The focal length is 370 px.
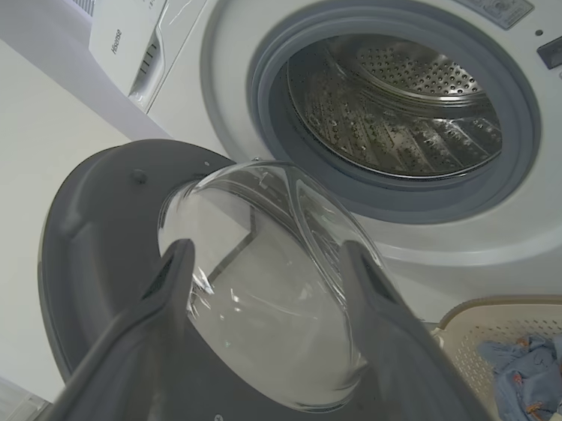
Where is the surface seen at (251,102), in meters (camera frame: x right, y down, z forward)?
(-0.038, -0.141, 0.471)

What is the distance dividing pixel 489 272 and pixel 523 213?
0.117 metres

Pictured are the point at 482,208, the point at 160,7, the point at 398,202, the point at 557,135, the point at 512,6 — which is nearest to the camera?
the point at 512,6

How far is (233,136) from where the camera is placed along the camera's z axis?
1.814ft

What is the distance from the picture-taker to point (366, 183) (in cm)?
56.5

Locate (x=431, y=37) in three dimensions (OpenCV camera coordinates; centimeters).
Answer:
(12.3, -14.2, 30.2)

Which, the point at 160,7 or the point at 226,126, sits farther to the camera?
the point at 226,126

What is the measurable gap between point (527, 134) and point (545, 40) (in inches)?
3.63

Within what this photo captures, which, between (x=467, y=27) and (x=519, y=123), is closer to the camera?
(x=467, y=27)

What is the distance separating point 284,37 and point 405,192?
28.7 cm

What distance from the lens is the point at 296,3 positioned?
32.6cm

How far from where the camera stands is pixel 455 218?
0.487 metres

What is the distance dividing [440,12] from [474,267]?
0.358 metres

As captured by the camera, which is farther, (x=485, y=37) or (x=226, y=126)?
(x=226, y=126)

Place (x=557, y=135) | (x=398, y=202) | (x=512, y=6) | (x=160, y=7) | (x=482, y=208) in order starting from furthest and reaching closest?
(x=398, y=202), (x=482, y=208), (x=160, y=7), (x=557, y=135), (x=512, y=6)

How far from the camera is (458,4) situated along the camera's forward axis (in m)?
0.275

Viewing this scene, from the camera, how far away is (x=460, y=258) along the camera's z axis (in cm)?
53.2

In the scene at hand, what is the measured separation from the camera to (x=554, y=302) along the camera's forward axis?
0.486 metres

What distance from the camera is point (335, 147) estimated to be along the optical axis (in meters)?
0.586

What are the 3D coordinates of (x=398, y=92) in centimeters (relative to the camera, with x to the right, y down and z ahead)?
(21.2, -21.4, 67.2)

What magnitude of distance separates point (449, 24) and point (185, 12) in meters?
0.257

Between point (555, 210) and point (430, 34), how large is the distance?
24.2cm

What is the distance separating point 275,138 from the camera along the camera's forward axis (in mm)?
509
